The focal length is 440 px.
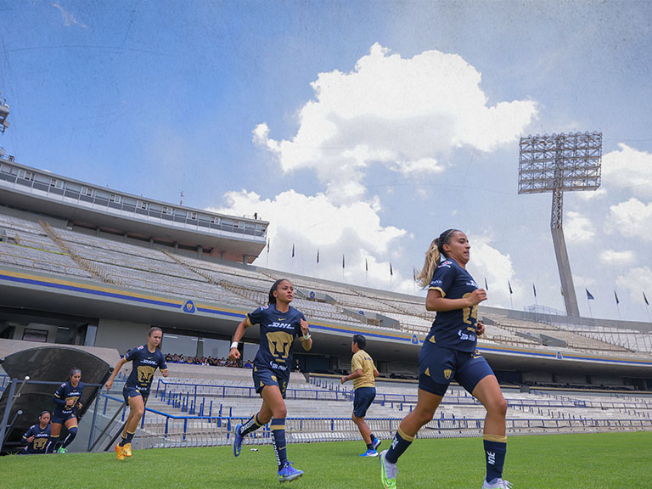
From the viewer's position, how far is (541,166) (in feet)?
179

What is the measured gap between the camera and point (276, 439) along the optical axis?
4413 millimetres

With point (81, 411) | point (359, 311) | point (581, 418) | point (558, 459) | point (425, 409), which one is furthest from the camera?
point (359, 311)

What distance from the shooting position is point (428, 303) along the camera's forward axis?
12.3 feet

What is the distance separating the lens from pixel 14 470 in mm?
4781

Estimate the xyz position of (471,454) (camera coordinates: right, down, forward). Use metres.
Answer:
(2.47, 3.56, 7.46)

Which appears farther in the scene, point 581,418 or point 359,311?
point 359,311

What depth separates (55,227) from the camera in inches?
1707

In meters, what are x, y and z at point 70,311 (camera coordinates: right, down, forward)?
(-15.04, 3.93, 25.91)

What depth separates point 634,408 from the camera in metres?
28.1

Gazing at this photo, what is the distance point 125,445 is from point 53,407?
4.17 meters

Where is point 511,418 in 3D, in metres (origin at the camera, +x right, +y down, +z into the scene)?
(8.74, 8.19, 20.76)

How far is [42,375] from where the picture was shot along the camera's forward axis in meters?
8.78

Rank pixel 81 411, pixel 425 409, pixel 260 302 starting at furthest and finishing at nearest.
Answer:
pixel 260 302 → pixel 81 411 → pixel 425 409

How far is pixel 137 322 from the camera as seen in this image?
27517 mm

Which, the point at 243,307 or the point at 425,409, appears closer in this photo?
the point at 425,409

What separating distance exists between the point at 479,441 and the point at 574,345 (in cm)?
3750

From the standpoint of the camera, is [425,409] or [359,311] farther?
[359,311]

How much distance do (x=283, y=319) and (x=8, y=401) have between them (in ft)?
20.6

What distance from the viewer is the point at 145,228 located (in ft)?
155

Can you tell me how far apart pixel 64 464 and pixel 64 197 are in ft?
143

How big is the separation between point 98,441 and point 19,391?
8.12ft

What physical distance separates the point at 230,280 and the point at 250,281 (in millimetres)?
2698
